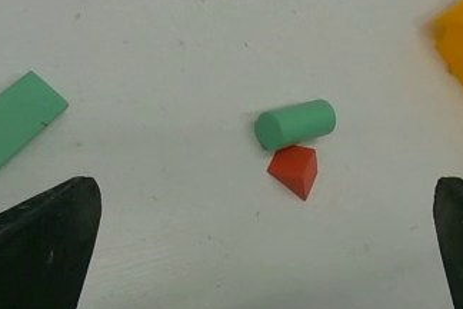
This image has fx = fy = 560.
Q: If this photo were flipped vertically, top to bottom, would the mint green block at (27,106) be on the right or left side of the mint green cylinder at (287,126)?
A: Left.
Q: To drop the mint green block at (27,106) out of the shot soonest, which way should the camera pan, right or left?
A: Right.
Q: Scrolling through this picture from its upper end, which of the red block at (293,166) or the mint green block at (27,106) do you come across first?
A: The mint green block.
Q: Would a line sliding down from the top of the photo reach the red block at (293,166) before the mint green block at (27,106)?
A: No.
